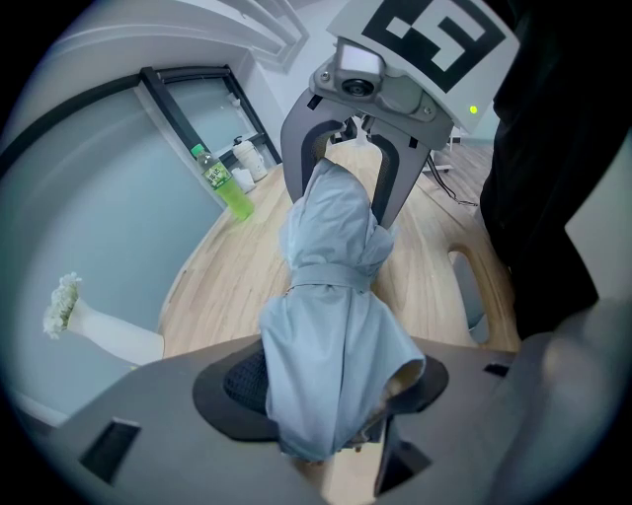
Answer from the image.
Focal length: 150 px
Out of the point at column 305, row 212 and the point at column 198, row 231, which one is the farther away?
The point at column 198, row 231
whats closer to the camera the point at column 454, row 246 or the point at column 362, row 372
The point at column 362, row 372
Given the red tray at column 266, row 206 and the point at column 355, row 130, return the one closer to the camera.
No red tray in view
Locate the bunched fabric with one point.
column 330, row 297
